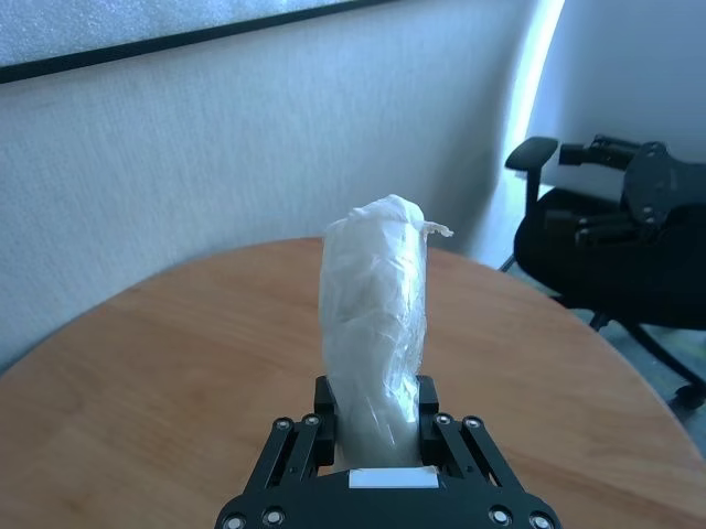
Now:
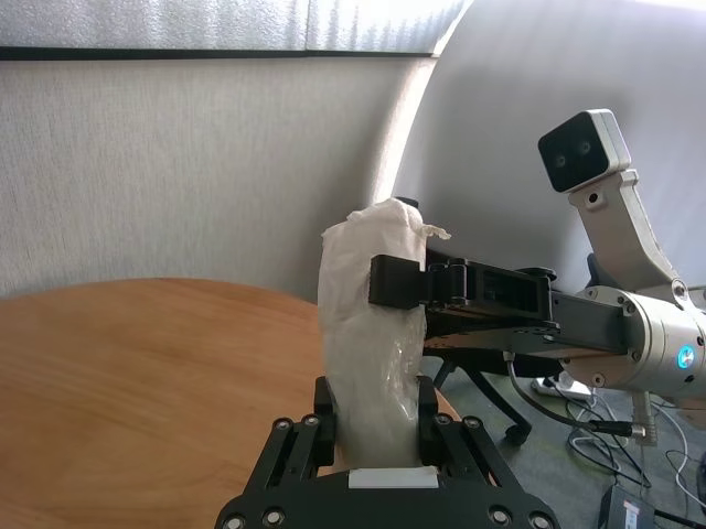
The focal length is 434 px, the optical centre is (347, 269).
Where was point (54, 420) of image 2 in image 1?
[233, 363]
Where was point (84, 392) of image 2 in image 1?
[253, 340]
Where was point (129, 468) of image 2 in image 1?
[299, 406]
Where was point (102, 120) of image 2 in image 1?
[242, 93]
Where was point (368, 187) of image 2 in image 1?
[500, 130]
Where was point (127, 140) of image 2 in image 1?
[264, 109]
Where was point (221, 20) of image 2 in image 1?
out of view
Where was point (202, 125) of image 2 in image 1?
[329, 84]
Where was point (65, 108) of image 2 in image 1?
[212, 86]
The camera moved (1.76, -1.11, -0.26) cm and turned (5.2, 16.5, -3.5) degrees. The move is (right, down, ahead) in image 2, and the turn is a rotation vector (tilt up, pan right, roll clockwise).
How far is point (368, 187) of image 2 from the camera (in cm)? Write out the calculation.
Same point in image 1: (500, 130)
Lens distortion: small
With the camera's turn undone = (500, 130) rotated by (-5.2, -16.5, 3.5) degrees = (374, 184)
Parallax in x = 374 - 368 = 6 px, too small to triangulate
Depth by eye ≈ 130.4 cm
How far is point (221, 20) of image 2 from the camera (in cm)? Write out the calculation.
Same point in image 1: out of view, so can't triangulate
Depth by eye ≈ 56.8 cm
